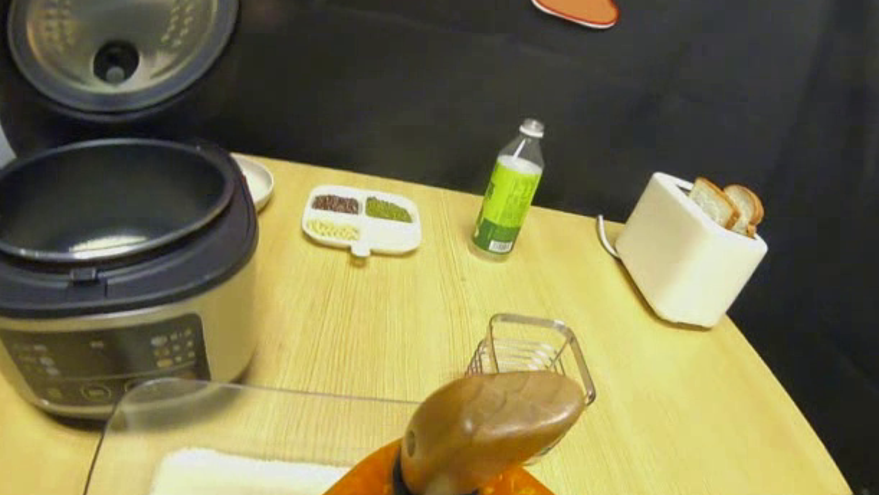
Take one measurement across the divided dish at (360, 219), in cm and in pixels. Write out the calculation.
Real span ≈ 17.2 cm
Edges: (302, 214), (421, 231)
Apparent span = √((421 − 302)² + (231 − 214)²) = 120 px
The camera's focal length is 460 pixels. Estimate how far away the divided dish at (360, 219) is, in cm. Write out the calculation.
Distance from the camera = focal length × real span ÷ apparent span = 460 × 17.2 ÷ 120 = 65.9 cm
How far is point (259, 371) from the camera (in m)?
0.371
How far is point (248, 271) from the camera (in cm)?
28.6
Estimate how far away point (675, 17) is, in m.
0.679
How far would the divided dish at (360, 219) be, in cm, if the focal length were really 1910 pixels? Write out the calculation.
Distance from the camera = focal length × real span ÷ apparent span = 1910 × 17.2 ÷ 120 = 273.8 cm
